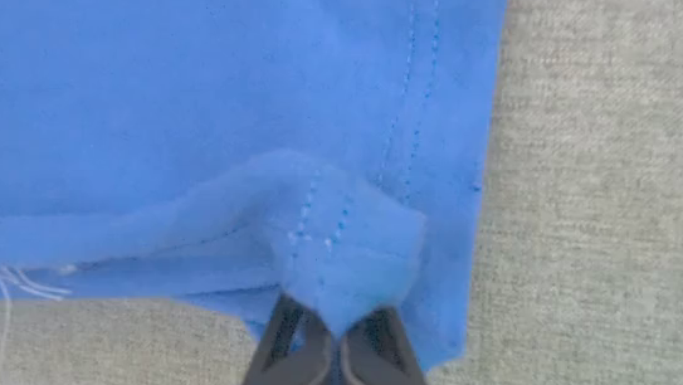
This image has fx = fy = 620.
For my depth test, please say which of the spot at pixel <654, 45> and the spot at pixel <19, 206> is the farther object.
The more distant is the spot at pixel <19, 206>.
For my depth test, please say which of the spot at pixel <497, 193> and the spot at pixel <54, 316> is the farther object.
The more distant is the spot at pixel <54, 316>.
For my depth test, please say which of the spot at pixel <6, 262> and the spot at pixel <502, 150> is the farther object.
The more distant is the spot at pixel <6, 262>.
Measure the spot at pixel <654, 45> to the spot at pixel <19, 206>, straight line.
I'd say 16.8 centimetres.
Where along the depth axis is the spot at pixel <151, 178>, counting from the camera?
Approximately 16.4 centimetres.
